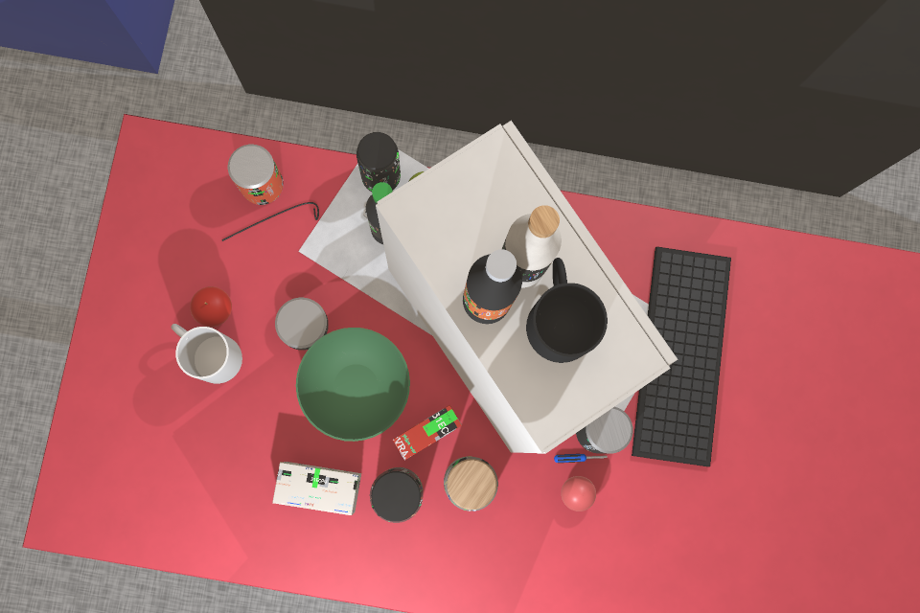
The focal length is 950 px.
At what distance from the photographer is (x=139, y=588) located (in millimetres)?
2301

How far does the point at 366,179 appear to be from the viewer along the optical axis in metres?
1.567

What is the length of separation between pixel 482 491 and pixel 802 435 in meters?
0.565

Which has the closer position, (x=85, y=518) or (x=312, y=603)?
(x=85, y=518)

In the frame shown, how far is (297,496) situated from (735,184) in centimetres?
154.4

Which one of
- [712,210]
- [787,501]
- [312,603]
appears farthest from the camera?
[712,210]

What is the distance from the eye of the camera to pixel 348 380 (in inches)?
62.45

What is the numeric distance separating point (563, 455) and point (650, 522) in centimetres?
18.2

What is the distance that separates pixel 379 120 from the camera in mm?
2498

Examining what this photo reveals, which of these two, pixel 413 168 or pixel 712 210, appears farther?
pixel 712 210

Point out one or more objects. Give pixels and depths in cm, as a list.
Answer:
- mug [207,354]: 158.4 cm

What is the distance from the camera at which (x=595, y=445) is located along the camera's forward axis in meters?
1.479

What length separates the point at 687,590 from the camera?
1.559m

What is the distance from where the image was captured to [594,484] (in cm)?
158.0

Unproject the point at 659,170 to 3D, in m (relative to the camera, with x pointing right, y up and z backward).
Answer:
(0.525, 0.359, -2.505)

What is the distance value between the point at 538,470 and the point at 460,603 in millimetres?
249

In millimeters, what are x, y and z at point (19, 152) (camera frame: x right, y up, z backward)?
(-1132, 395, -2450)

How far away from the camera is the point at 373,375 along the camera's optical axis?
5.213 ft
